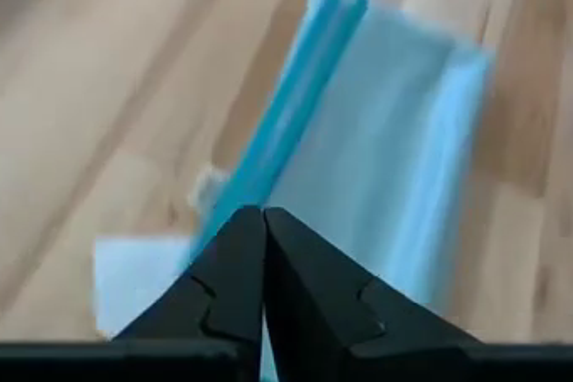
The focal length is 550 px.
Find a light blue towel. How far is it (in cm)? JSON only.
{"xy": [357, 153], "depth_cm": 22.7}
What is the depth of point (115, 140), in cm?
21.5
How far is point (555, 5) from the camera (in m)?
0.295
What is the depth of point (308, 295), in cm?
7.0
